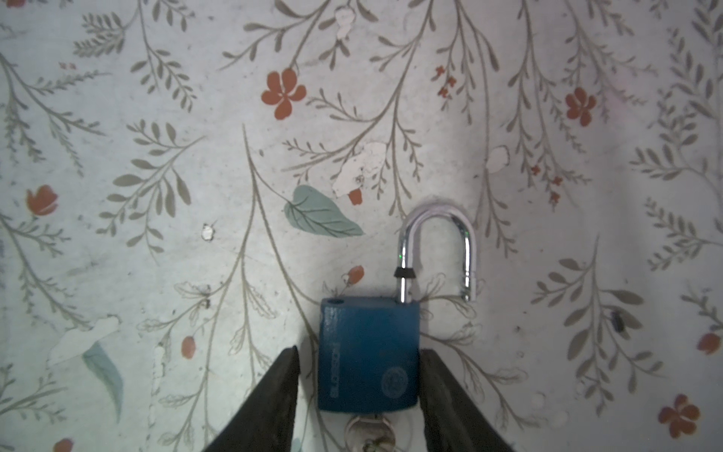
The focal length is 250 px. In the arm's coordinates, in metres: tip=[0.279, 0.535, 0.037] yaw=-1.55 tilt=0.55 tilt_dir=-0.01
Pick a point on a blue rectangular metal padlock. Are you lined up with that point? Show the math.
Blue rectangular metal padlock: pixel (369, 376)
Spot straight below the gripper: (356, 363)
Offset right in the picture ≈ 0.005 m
Offset up in the picture ≈ -0.001 m
Picture right, in the arm's axes = (cos(yaw), sin(yaw)) = (cos(-1.55), sin(-1.55)) = (0.021, -1.000)
Picture up, in the arm's axes = (-sin(yaw), cos(yaw)) = (1.000, 0.021)
Move = offset right × picture right + offset up × picture up = 0.005 × (0.021, -1.000) + (-0.001) × (1.000, 0.021) = (-0.001, -0.005) m
New position = tip + move = (0.279, 0.535) + (-0.001, -0.005) = (0.278, 0.530) m
Length of the move = √((-0.001)² + (-0.005)²) = 0.005 m
Lined up (within 0.02 m)? 0.005 < 0.02, so yes
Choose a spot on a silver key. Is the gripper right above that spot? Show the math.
Silver key: pixel (367, 430)
Spot straight below the gripper: (356, 363)
Offset right in the picture ≈ 0.004 m
Offset up in the picture ≈ -0.025 m
Picture right, in the arm's axes = (cos(yaw), sin(yaw)) = (cos(-1.55), sin(-1.55)) = (0.021, -1.000)
Picture up, in the arm's axes = (-sin(yaw), cos(yaw)) = (1.000, 0.021)
Move = offset right × picture right + offset up × picture up = 0.004 × (0.021, -1.000) + (-0.025) × (1.000, 0.021) = (-0.025, -0.005) m
New position = tip + move = (0.279, 0.535) + (-0.025, -0.005) = (0.254, 0.530) m
Length of the move = √((-0.025)² + (-0.005)²) = 0.025 m
Lined up (within 0.02 m)? 0.025 ≥ 0.02, so no
